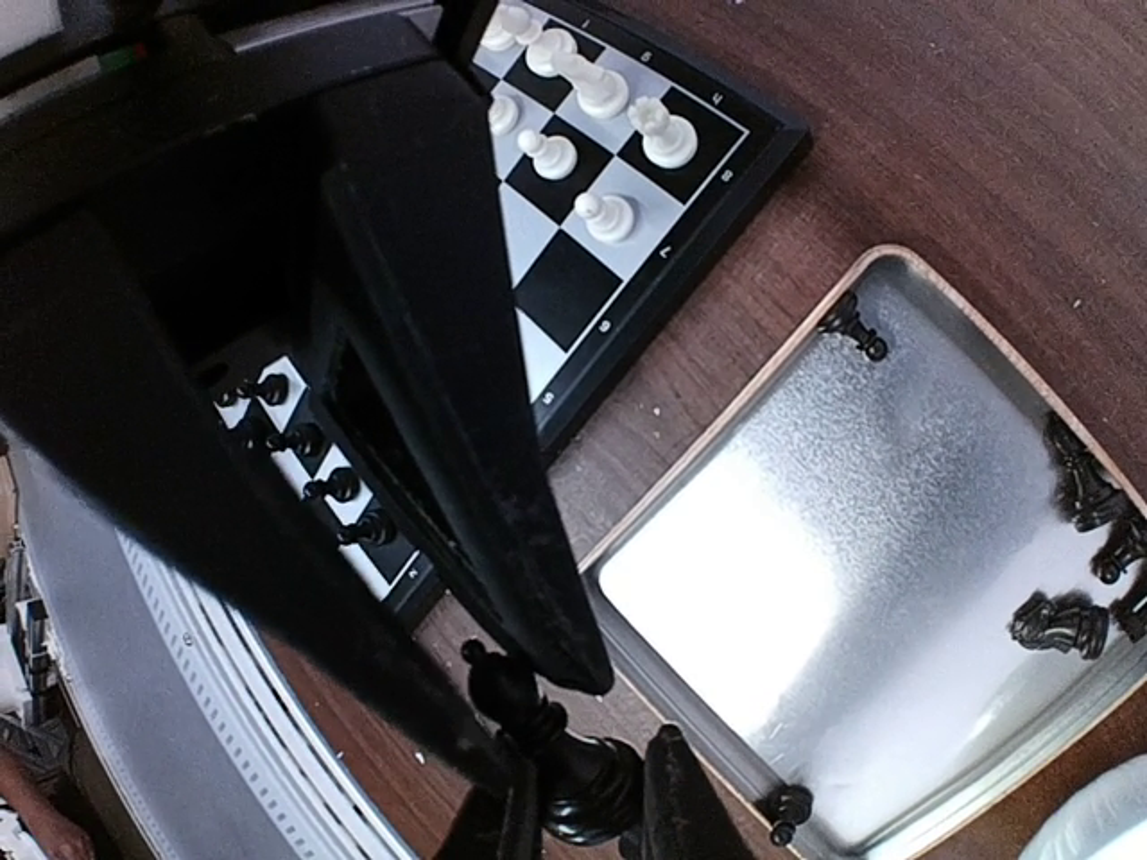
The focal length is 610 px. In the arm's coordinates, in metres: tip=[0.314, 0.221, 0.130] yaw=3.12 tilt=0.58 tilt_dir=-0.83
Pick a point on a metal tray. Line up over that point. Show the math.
Metal tray: at (810, 592)
Where the gripper would land: (592, 751)
Offset right in the image ≈ 0.026 m
Offset up in the image ≈ -0.003 m
Image right, in the arm's axes = (cos(yaw), sin(yaw)) = (cos(3.12), sin(3.12)) = (-1.000, 0.022)
Image up, in the arm's axes = (-sin(yaw), cos(yaw)) = (-0.022, -1.000)
Move = offset right × image right + offset up × image up = 0.026 × (-1.000, 0.022) + (-0.003) × (-0.022, -1.000) = (-0.026, 0.004) m
Goal = tip + move = (0.314, 0.221) + (-0.026, 0.004) = (0.288, 0.225) m
Distance to move = √((-0.026)² + 0.004²) = 0.026 m
Lined up already (within 0.02 m)? 0.026 ≥ 0.02, so no
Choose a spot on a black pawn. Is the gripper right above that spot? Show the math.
Black pawn: at (341, 484)
Where the gripper would land: (592, 751)
Offset right in the image ≈ -0.159 m
Offset up in the image ≈ 0.032 m
Image right, in the arm's axes = (cos(yaw), sin(yaw)) = (cos(3.12), sin(3.12)) = (-1.000, 0.022)
Image up, in the arm's axes = (-sin(yaw), cos(yaw)) = (-0.022, -1.000)
Move = offset right × image right + offset up × image up = -0.159 × (-1.000, 0.022) + 0.032 × (-0.022, -1.000) = (0.158, -0.035) m
Goal = tip + move = (0.314, 0.221) + (0.158, -0.035) = (0.472, 0.186) m
Distance to move = √(0.158² + (-0.035)²) = 0.162 m
Lined up (within 0.02 m)? 0.162 ≥ 0.02, so no
